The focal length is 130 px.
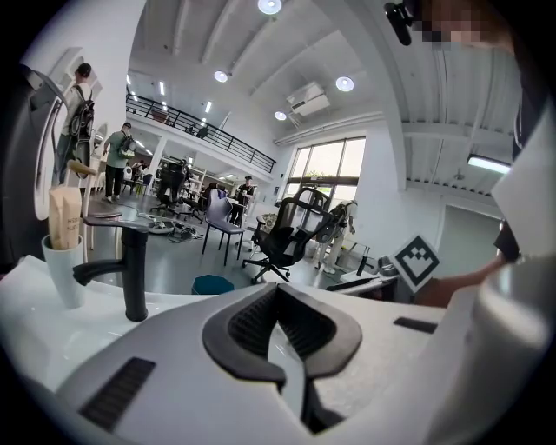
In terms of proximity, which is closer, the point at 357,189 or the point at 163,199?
the point at 163,199

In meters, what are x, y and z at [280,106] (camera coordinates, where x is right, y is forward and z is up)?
(0.122, 4.911, 5.307)

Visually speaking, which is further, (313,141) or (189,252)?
(313,141)

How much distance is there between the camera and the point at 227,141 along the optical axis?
527.3cm

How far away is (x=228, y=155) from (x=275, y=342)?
6.213m

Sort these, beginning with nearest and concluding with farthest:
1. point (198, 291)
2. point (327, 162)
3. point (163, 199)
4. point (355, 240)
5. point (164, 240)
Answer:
point (198, 291)
point (164, 240)
point (163, 199)
point (355, 240)
point (327, 162)

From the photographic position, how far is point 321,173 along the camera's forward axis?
512.0 cm

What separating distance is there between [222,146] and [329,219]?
236.81 inches

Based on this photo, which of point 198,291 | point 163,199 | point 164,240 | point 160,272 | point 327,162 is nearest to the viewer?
point 198,291

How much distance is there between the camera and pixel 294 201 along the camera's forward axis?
98.9 centimetres

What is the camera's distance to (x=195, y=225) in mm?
2479

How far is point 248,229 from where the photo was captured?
2.155 metres

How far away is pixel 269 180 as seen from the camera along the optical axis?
6.859 meters

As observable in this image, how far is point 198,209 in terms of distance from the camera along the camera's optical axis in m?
2.769

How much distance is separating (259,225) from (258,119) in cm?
666.5

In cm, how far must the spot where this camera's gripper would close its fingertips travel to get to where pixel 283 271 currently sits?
181.5

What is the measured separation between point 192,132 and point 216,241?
5274 mm

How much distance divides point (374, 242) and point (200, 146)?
6.826 meters

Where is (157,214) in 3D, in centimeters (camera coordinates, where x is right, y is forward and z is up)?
(-248.5, 215.4, 14.1)

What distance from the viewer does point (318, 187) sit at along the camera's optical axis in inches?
200.84

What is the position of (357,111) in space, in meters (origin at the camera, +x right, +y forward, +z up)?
(2.951, 3.536, 4.046)

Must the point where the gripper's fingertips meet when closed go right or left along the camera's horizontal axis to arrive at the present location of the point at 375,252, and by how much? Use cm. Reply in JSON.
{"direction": "right", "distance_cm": 253.1}

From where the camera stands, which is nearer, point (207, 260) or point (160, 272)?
point (160, 272)

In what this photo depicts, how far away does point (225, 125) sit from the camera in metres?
4.965

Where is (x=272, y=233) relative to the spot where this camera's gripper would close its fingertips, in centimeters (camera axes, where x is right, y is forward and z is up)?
(-5.7, 110.8, -6.3)

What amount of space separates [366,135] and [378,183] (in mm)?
2017

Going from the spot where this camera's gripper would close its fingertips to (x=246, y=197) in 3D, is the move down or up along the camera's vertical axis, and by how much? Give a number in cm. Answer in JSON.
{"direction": "up", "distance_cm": 70.4}
